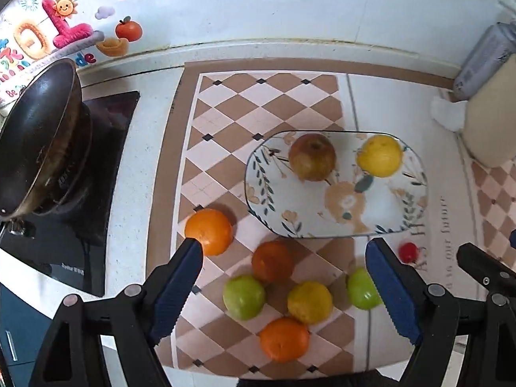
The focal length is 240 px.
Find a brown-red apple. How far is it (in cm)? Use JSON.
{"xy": [312, 157], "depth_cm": 30.9}
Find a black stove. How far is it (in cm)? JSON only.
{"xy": [99, 158], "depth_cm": 36.7}
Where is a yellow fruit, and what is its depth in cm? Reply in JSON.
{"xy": [380, 156], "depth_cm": 31.5}
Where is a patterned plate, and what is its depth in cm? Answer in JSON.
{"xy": [380, 218], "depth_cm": 33.4}
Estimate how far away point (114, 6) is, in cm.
28.1
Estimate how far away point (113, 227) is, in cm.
33.0
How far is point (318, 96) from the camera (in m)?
0.421
